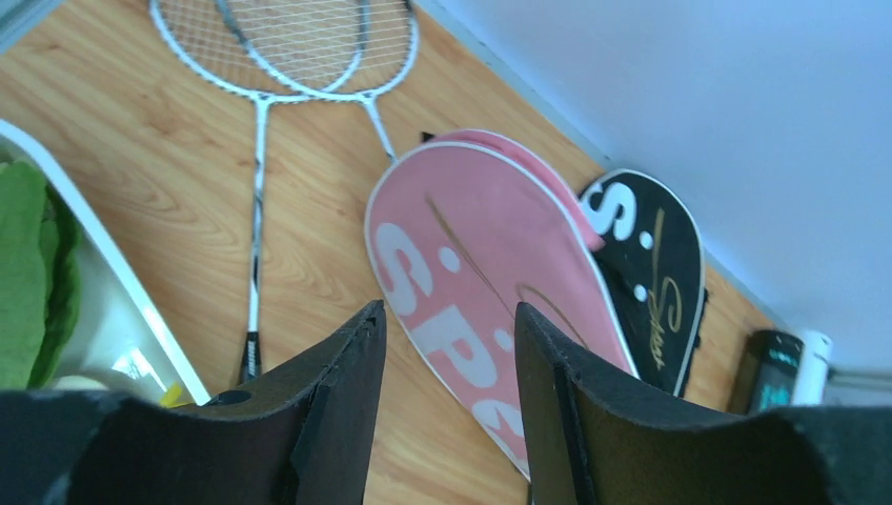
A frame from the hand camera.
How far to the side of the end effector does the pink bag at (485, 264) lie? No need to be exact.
Right 22 millimeters
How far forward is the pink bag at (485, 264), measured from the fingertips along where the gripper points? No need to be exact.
112 millimeters
